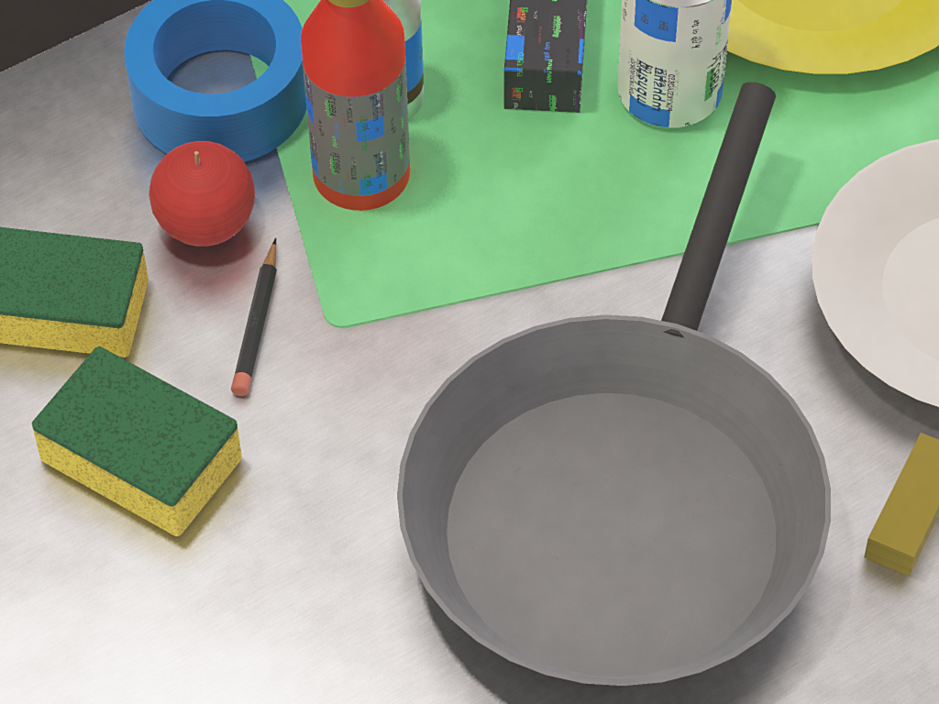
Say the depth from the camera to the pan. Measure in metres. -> approximately 1.61 metres
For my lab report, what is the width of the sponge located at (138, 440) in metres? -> approximately 0.07 metres
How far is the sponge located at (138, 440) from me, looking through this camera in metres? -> approximately 1.59 metres
